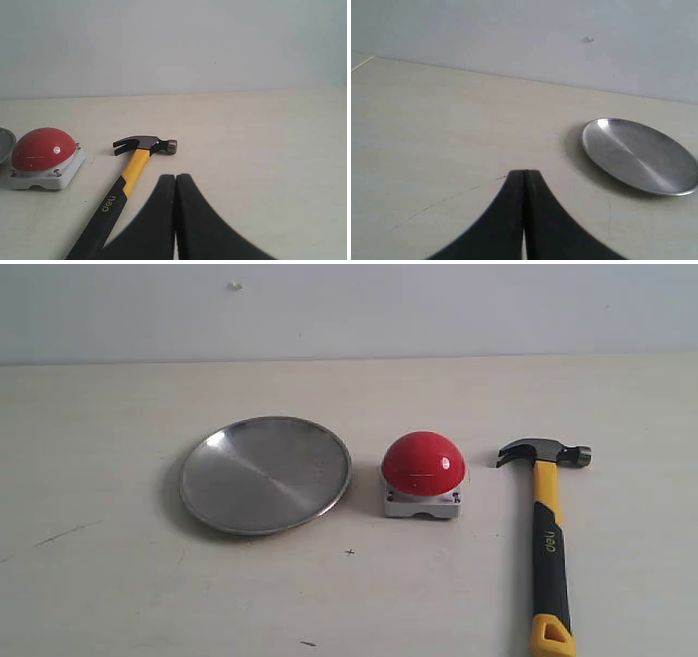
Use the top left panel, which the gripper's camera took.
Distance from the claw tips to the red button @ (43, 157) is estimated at 0.33 meters.
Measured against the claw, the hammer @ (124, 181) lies left.
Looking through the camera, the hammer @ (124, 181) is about 0.38 meters away.
